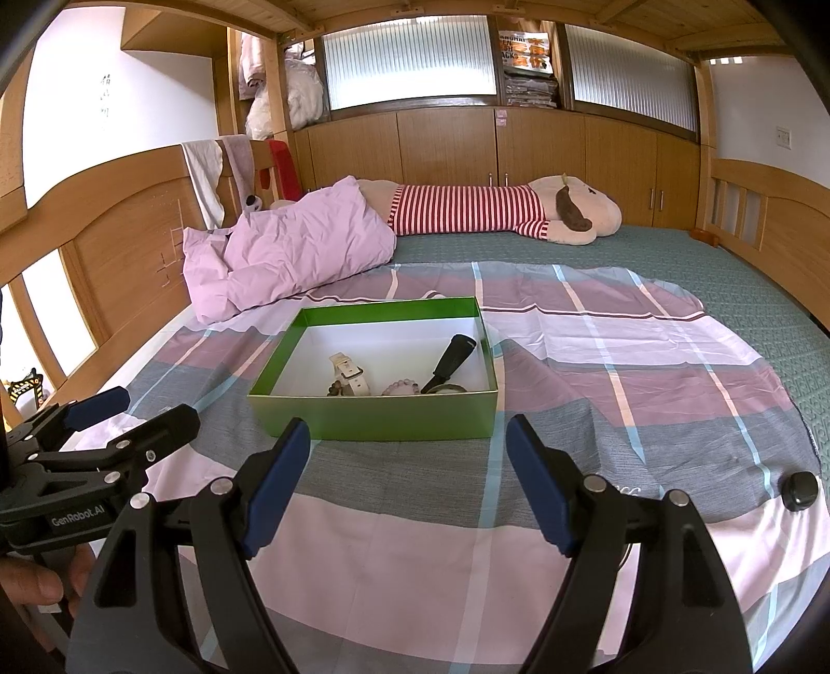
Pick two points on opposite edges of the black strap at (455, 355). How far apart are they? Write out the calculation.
Actual size ≈ 8.3 cm
Edges: (438, 386), (467, 335)
Apparent size = √((467 - 438)² + (386 - 335)²) = 59 px
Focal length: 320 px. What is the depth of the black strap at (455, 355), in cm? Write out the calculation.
Depth = focal length · actual size / apparent size = 320 · 8.3 / 59 = 45.0 cm
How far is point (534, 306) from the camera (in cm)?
55.8
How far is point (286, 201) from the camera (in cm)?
103.1
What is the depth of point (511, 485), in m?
0.28
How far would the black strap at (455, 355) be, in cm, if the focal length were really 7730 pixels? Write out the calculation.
Depth = focal length · actual size / apparent size = 7730 · 8.3 / 59 = 1087.4 cm
